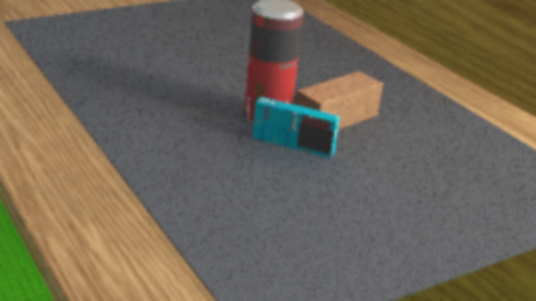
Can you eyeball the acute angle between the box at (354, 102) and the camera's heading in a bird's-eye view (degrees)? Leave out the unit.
46
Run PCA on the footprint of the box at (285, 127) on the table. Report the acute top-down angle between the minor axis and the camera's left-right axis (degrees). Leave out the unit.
73
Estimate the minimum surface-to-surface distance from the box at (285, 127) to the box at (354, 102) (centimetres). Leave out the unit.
2
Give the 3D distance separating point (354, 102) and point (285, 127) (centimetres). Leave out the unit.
10
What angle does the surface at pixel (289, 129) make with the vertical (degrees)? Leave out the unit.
0
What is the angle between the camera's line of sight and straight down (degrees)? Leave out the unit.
60
